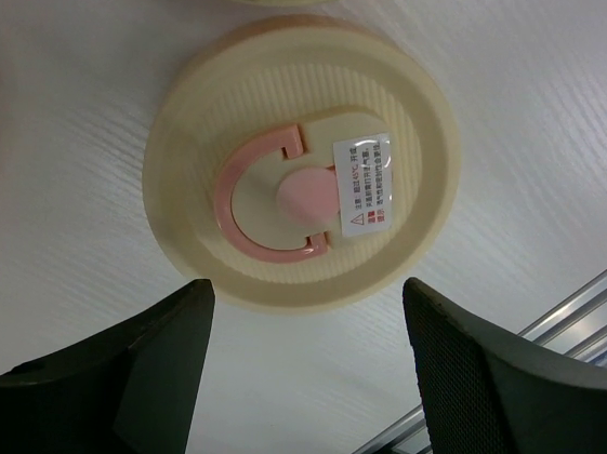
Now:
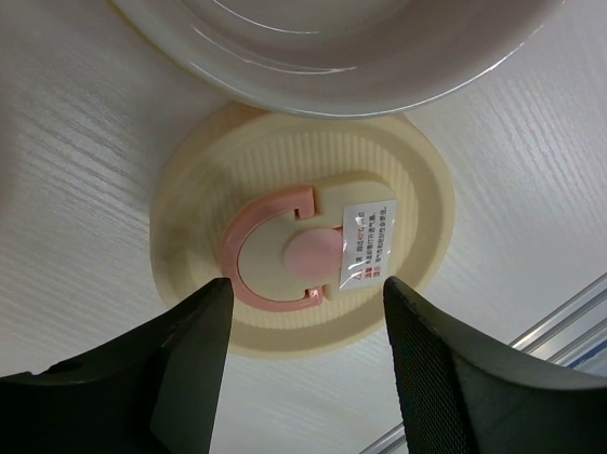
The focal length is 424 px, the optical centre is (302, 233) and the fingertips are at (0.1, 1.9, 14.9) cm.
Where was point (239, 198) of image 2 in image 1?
[225, 141]
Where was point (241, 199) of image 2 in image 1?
[227, 142]
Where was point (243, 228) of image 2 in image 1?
[232, 173]
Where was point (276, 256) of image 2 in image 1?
[269, 199]
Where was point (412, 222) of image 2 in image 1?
[415, 163]
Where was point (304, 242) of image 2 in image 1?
[297, 184]
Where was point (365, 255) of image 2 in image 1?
[364, 197]
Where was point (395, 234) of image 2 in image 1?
[394, 174]
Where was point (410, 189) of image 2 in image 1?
[408, 125]
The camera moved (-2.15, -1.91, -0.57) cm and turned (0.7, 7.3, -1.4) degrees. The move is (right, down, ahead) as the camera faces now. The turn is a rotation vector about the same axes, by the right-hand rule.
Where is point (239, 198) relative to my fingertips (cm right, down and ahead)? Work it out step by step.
Match in image 1: (225, 141)
Lens distortion: small
Corrected for the turn = (225, 141) rotated by (-0.7, -7.3, 1.4) degrees = (170, 141)
Shift in x = 170 - 239 = -69 px
Pixels from centre = 170 - 302 = -132 px
Depth = (focal length * move right - pixels from centre * move ahead) / shift = (424 * (-2.15) - (-132) * (-0.57)) / (-69) = (-911.6 - 75.24) / (-69) = -986.84 / (-69) = 14.3 cm
Right of the camera = (x - centre x) * depth / focal length = (239 - 302) * 14.3 / 424 = -2.1 cm
Down from the camera = (y - centre y) * depth / focal length = (198 - 233) * 14.3 / 424 = -1.2 cm
From the fingertips = (right, down, depth) - fingertips = (-2.1, -1.2, 14.3) - (0.1, 1.9, 14.9) = (-2.2, -3.1, -0.6) cm
Between the fingers? no
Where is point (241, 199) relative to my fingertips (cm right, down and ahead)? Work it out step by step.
Match in image 1: (227, 142)
Lens distortion: small
Corrected for the turn = (227, 142) rotated by (-0.7, -7.3, 1.4) degrees = (172, 142)
Shift in x = 172 - 241 = -69 px
Pixels from centre = 172 - 302 = -130 px
Depth = (focal length * move right - pixels from centre * move ahead) / shift = (424 * (-2.15) - (-130) * (-0.57)) / (-69) = (-911.6 - 74.1) / (-69) = -985.7 / (-69) = 14.3 cm
Right of the camera = (x - centre x) * depth / focal length = (241 - 302) * 14.3 / 424 = -2.1 cm
Down from the camera = (y - centre y) * depth / focal length = (199 - 233) * 14.3 / 424 = -1.1 cm
From the fingertips = (right, down, depth) - fingertips = (-2.1, -1.1, 14.3) - (0.1, 1.9, 14.9) = (-2.2, -3.0, -0.6) cm
Between the fingers? no
